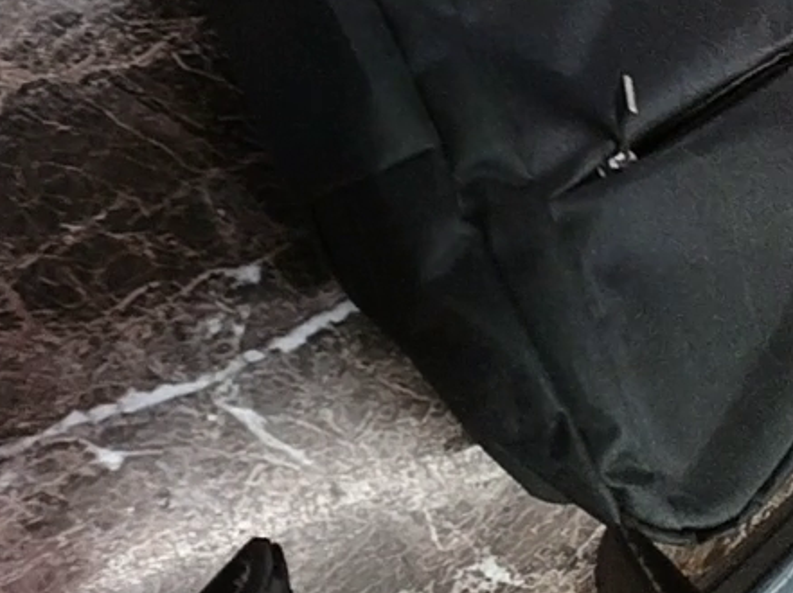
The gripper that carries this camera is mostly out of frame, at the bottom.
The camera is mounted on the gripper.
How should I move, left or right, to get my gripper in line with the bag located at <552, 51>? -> right
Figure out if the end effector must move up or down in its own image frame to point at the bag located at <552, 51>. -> up
